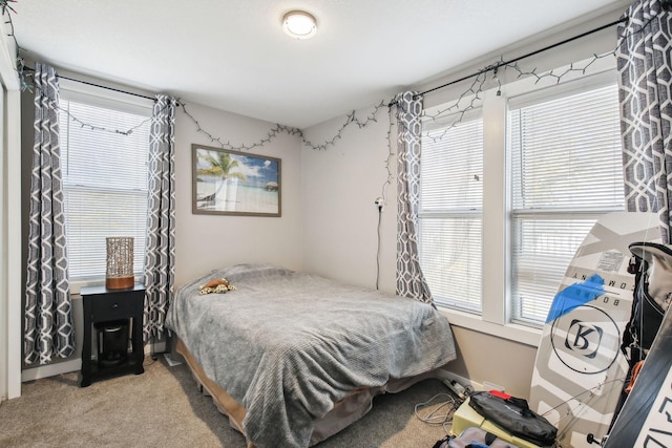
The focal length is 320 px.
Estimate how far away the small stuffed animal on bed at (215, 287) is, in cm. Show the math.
Endpoints: (199, 290), (235, 287)
Physical size ~ 31.5 cm
Size in the image = sqrt((235 - 199)**2 + (290 - 287)**2) = 36 px
Distance from the camera = focal length * physical size / size in the image = 320 * 31.5 / 36 = 280.0 cm
